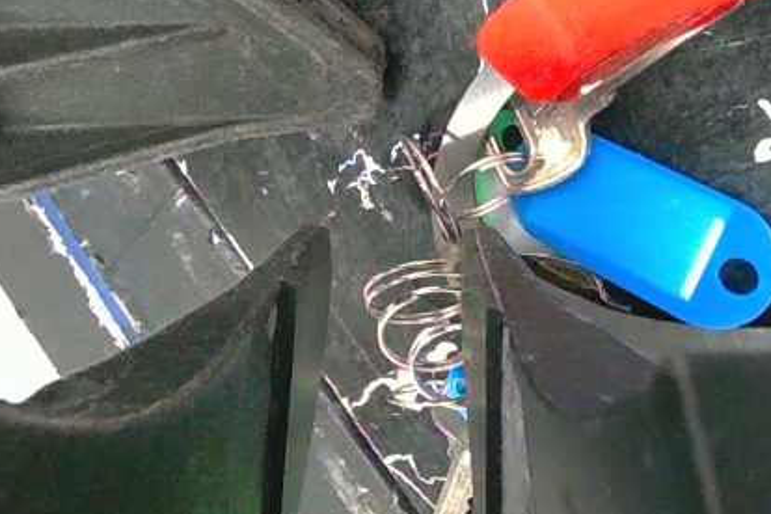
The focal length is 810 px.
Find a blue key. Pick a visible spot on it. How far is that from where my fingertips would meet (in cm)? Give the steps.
Where the fingertips would meet: pixel (390, 244), depth ≈ 14.9 cm
Blue key: pixel (643, 224), depth ≈ 13.3 cm
Ahead = object depth - fingertip depth = 13.3 - 14.9 = -1.6 cm
Right of the fingertips ≈ 4.2 cm
Down from the fingertips ≈ -0.5 cm
Total distance = √(ahead² + right² + down²) = √((-1.6)² + 4.2² + (-0.5)²) = 4.5 cm
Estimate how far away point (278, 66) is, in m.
0.144
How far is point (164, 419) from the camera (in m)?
0.063
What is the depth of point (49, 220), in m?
0.260
